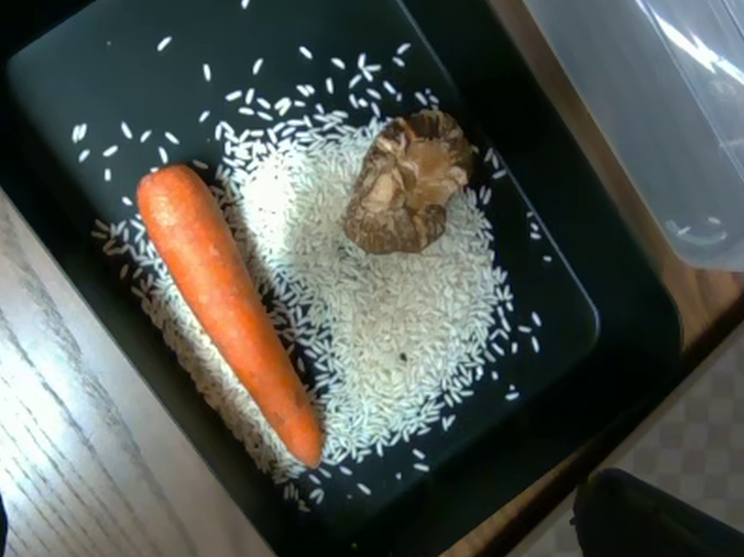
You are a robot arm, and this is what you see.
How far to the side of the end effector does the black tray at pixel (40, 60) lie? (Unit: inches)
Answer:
left: 4.0
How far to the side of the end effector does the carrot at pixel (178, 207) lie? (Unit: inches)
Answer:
left: 1.7
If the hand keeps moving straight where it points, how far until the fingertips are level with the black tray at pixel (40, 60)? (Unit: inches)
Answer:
7.5
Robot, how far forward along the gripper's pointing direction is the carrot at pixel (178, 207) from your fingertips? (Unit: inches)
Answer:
5.7
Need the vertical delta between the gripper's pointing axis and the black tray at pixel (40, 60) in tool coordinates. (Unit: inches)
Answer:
up: 1.9
